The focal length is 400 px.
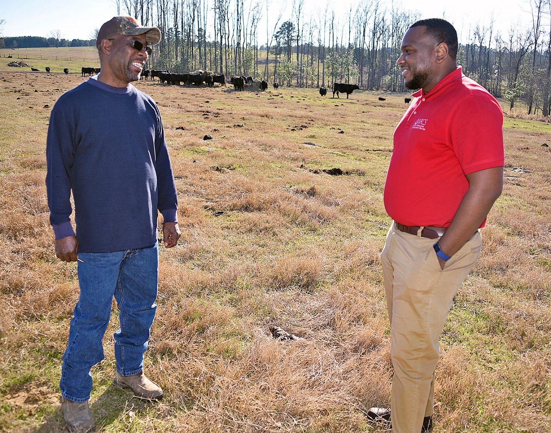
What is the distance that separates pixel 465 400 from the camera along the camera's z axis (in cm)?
275

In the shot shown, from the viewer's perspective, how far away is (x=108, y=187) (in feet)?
7.54

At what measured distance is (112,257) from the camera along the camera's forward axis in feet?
7.68

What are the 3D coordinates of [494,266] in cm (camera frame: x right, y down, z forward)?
(277, 63, 511)

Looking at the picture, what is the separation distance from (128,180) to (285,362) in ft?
5.55

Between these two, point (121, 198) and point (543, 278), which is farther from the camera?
point (543, 278)

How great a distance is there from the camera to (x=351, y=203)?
728 centimetres

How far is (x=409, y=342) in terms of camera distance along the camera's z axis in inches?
84.4

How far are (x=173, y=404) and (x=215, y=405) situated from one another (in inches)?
11.7

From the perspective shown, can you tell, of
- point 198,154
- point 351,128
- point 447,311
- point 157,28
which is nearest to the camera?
point 447,311

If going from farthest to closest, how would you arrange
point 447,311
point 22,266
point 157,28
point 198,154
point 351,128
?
point 351,128
point 198,154
point 22,266
point 157,28
point 447,311

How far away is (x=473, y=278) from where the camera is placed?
190 inches

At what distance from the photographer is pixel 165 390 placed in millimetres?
2736

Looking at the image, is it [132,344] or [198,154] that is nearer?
[132,344]

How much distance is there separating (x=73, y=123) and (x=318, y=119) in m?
19.0

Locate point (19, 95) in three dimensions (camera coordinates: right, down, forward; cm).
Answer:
(-1389, -658, 2194)

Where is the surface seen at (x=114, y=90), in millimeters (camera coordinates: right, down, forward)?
(-920, -719, 2305)

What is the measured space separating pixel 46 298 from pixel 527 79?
49828mm

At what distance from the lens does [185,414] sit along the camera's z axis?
8.21 ft

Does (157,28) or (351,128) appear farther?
(351,128)

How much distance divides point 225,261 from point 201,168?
4.57 m

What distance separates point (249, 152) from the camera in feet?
35.9

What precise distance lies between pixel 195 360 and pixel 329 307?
1473 mm
